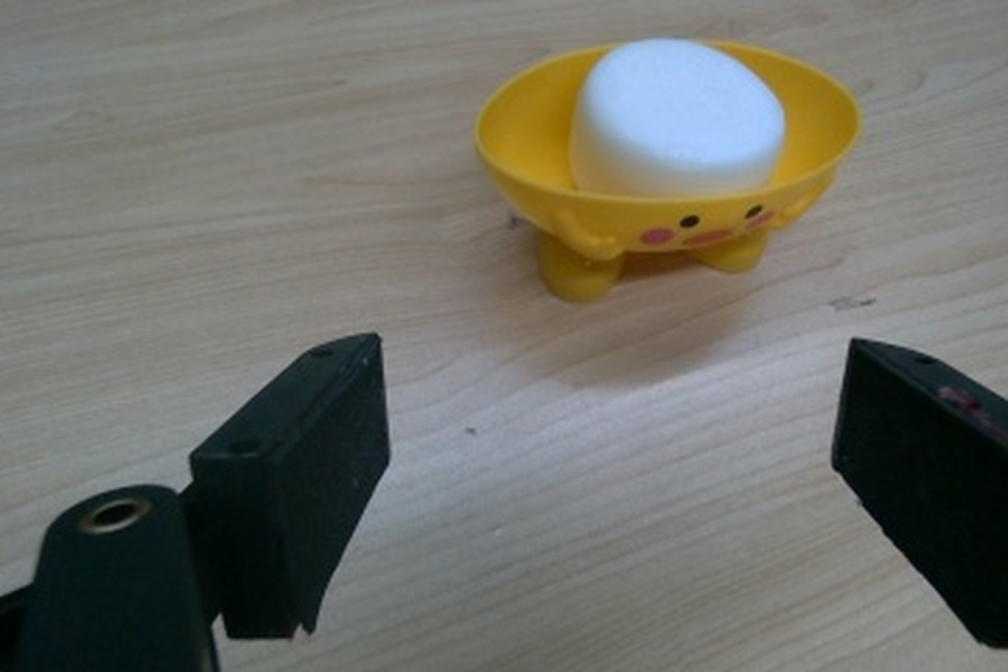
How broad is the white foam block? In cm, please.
6.3

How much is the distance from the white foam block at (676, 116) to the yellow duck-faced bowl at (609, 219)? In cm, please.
3.8

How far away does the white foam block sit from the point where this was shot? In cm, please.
17.8

